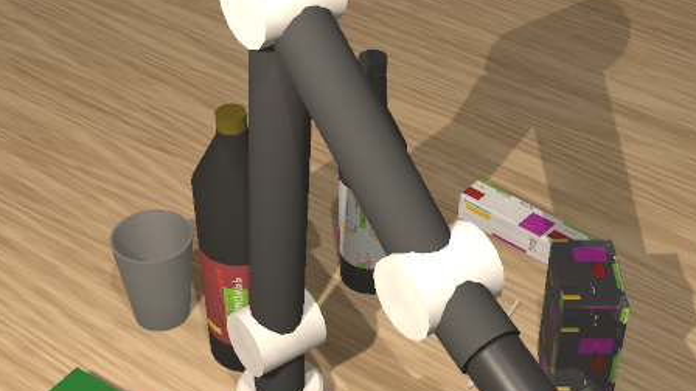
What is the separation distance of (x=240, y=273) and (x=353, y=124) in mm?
362

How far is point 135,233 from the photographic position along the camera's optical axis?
130.6 cm

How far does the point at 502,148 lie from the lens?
1.575m

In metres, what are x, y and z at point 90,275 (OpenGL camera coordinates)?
(-0.302, -0.094, -1.389)

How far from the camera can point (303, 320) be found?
1.134 m

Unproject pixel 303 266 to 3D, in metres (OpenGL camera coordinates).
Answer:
(-0.041, -0.065, -1.080)

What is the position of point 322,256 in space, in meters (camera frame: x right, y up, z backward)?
(-0.031, -0.074, -1.409)

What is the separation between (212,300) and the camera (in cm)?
121.7

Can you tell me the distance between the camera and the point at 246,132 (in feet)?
3.647

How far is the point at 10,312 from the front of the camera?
4.403 feet

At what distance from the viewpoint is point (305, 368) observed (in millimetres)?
1222

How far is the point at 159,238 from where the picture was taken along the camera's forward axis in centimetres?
131.9

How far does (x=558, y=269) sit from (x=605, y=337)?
0.261 feet

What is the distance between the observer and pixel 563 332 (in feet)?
3.695
